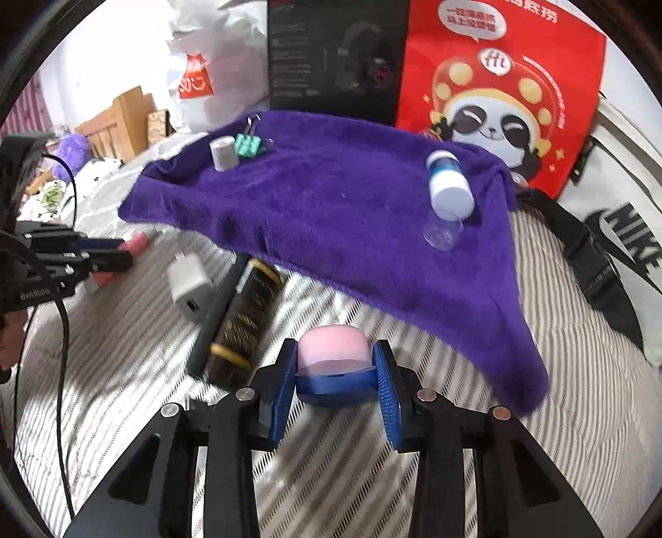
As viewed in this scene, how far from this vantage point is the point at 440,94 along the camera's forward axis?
0.210m

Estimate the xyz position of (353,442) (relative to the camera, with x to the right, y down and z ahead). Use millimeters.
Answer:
(8, 76, 103)

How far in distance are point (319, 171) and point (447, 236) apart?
13.9 centimetres

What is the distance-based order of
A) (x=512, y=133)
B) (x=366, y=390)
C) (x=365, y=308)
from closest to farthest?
(x=366, y=390)
(x=365, y=308)
(x=512, y=133)

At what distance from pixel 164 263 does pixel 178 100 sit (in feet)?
1.166

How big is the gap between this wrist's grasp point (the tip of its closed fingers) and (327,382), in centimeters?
3.1

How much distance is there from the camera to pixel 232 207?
0.147m

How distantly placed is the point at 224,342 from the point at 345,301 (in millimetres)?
73

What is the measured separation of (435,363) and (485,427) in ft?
0.216

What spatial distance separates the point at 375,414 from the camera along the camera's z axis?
112mm

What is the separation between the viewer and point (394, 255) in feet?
0.557

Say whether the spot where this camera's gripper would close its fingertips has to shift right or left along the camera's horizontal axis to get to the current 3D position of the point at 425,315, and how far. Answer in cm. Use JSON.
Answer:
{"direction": "right", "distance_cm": 4.6}

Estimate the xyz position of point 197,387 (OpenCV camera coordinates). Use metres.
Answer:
(-0.075, 0.058, 0.115)

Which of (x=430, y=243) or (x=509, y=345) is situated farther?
(x=430, y=243)

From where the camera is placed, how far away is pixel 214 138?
25.3 centimetres

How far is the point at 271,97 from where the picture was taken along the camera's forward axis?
12.59 inches

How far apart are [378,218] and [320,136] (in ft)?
0.540

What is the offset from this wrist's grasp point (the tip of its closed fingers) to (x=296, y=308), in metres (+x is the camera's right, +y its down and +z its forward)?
(-0.025, -0.020, 0.019)

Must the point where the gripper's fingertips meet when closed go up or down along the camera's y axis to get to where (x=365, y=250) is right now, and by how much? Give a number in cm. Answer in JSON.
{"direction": "up", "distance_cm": 5.2}

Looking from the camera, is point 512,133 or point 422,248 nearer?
point 422,248

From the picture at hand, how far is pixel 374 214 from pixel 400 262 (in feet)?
0.282

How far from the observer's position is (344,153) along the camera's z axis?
0.264 meters

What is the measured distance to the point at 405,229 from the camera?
187 mm

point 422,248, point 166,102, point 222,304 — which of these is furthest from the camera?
point 166,102

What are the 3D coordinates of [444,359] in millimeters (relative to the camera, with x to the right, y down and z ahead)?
(60, 43, 128)

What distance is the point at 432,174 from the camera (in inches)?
7.98

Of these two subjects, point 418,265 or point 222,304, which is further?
point 418,265
